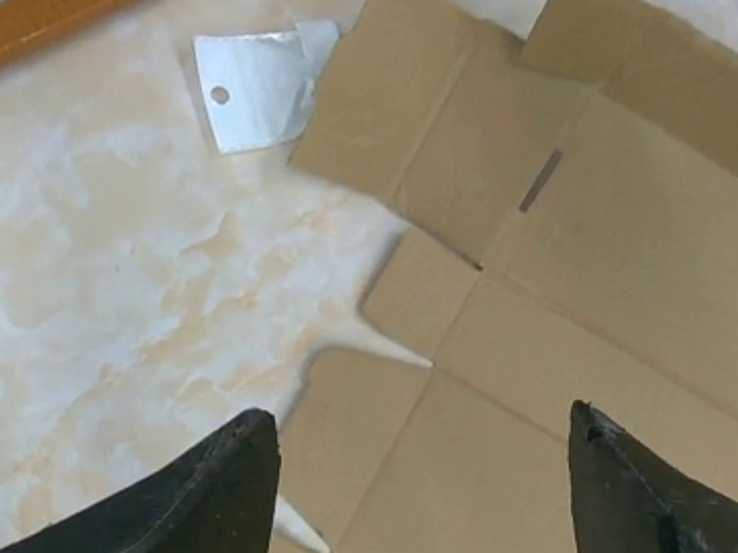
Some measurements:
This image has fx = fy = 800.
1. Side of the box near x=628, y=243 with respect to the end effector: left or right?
right
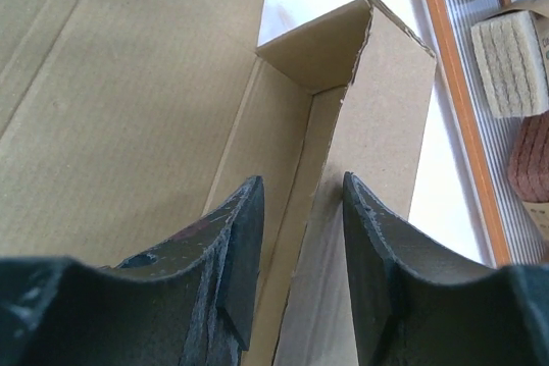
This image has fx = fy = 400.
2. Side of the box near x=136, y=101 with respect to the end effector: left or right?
left
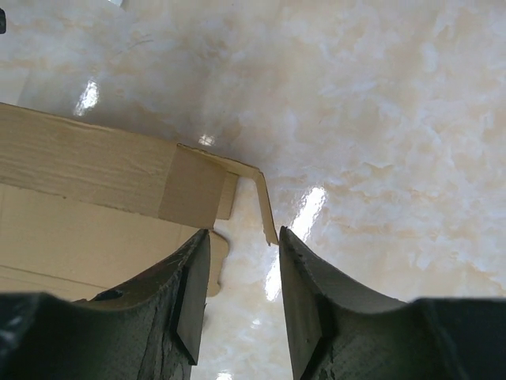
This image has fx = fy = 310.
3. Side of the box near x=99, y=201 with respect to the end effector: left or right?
left
